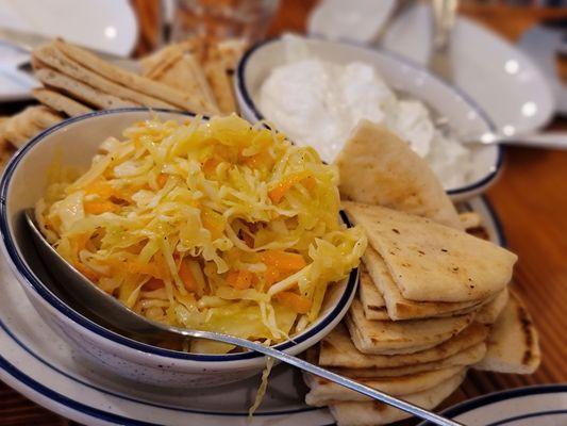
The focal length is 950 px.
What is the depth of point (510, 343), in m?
0.394
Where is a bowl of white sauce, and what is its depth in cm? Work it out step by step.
Position in the image: (369, 93)
Edges: (239, 63), (501, 152)
Size in the image = sqrt((501 - 239)^2 + (152 - 63)^2) = 277 px
Real size: about 14.5 cm
Depth = focal length * real size / size in the image = 950 * 14.5 / 277 = 49.7 cm
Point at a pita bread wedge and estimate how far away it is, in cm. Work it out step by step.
Position in the image: (434, 256)
Edges: (343, 205), (504, 285)
Size in the image = sqrt((504 - 343)^2 + (285 - 205)^2) = 180 px
Real size: about 7.1 cm
Depth = focal length * real size / size in the image = 950 * 7.1 / 180 = 37.5 cm
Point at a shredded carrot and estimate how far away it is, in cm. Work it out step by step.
Position in the image: (286, 185)
Edges: (270, 197), (307, 170)
Size in the image = sqrt((307 - 270)^2 + (197 - 170)^2) = 46 px
Real size: about 1.7 cm
Depth = focal length * real size / size in the image = 950 * 1.7 / 46 = 35.1 cm
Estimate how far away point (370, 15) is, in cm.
66.9
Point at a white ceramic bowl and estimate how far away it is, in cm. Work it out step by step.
Position in the image: (395, 80)
Edges: (250, 50), (501, 150)
Size in the image = sqrt((501 - 250)^2 + (150 - 50)^2) = 270 px
Real size: about 15.1 cm
Depth = focal length * real size / size in the image = 950 * 15.1 / 270 = 53.1 cm
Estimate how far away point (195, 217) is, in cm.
34.7
